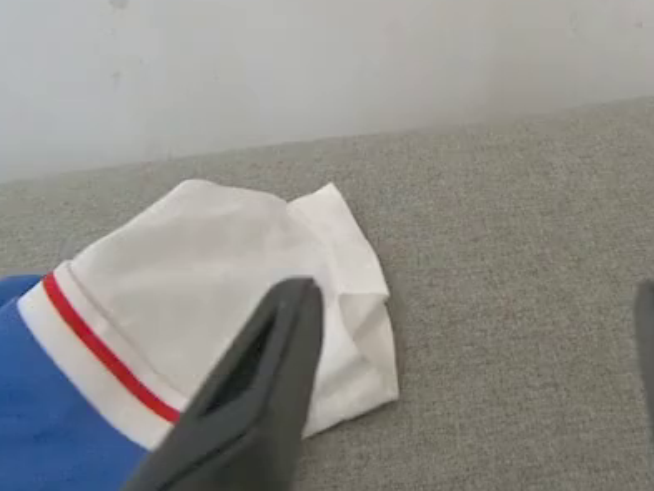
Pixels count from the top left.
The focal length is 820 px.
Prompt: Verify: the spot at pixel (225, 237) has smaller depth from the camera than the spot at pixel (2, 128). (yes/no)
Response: yes

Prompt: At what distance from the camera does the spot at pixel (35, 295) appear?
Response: 28.2 centimetres

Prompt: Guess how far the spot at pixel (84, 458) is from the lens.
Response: 25.8 centimetres

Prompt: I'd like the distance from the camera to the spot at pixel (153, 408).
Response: 26.7 centimetres

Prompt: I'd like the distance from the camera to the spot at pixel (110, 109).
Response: 55.0 centimetres

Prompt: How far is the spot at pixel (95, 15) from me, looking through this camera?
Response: 50.9 centimetres

